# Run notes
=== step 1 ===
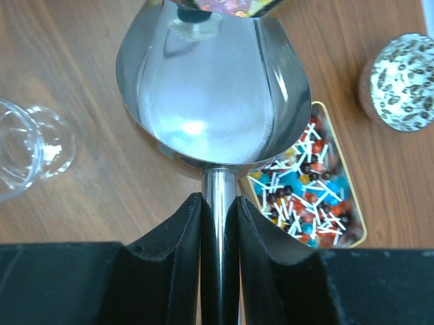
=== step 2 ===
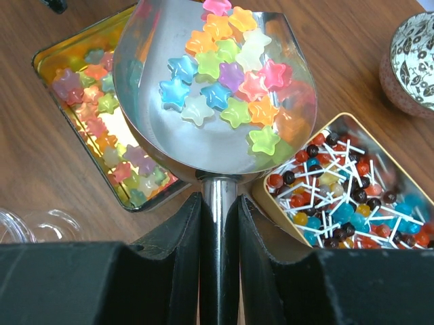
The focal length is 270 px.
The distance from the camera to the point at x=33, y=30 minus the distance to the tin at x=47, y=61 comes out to 5.4 cm.
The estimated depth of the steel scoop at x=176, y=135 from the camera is 14.0 cm.
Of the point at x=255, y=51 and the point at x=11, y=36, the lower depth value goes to the point at x=255, y=51.
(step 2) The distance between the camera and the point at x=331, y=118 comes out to 30.6 cm.
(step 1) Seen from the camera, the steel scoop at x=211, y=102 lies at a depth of 15.8 cm.
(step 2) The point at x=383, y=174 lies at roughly 27.3 cm from the camera.
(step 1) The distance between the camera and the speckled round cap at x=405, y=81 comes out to 36.1 cm.
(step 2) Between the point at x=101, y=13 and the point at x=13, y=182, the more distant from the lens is the point at x=101, y=13.
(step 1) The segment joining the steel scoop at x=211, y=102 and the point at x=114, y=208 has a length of 21.7 cm.
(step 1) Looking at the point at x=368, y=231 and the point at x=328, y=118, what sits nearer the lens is the point at x=328, y=118.
